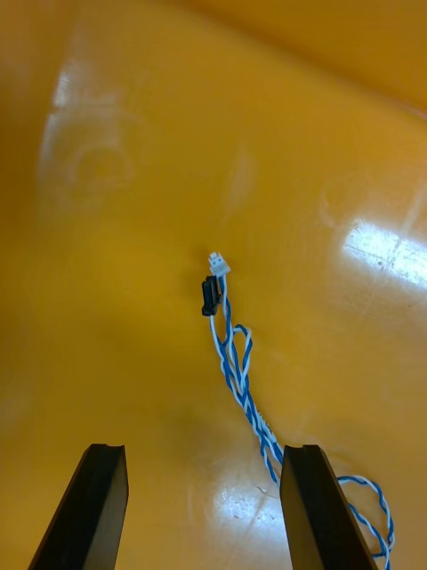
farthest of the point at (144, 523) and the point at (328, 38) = The point at (144, 523)
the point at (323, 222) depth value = 12.0 centimetres
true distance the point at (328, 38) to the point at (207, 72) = 3.8 centimetres
